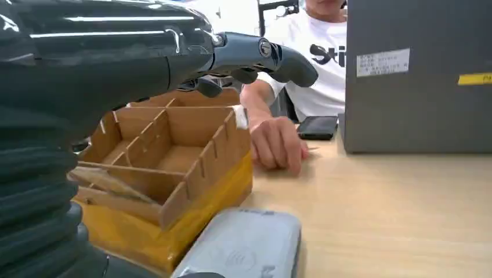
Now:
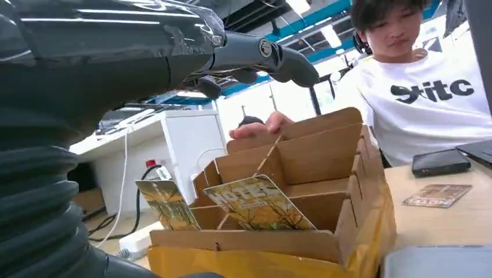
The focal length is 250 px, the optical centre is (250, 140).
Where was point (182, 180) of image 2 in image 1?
hidden
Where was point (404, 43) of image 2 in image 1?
[332, 4]
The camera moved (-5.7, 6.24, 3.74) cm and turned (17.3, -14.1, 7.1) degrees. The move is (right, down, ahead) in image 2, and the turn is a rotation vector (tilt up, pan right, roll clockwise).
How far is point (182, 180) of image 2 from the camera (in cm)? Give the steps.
In image 1: hidden, so can't triangulate
Estimated depth ≈ 54.7 cm
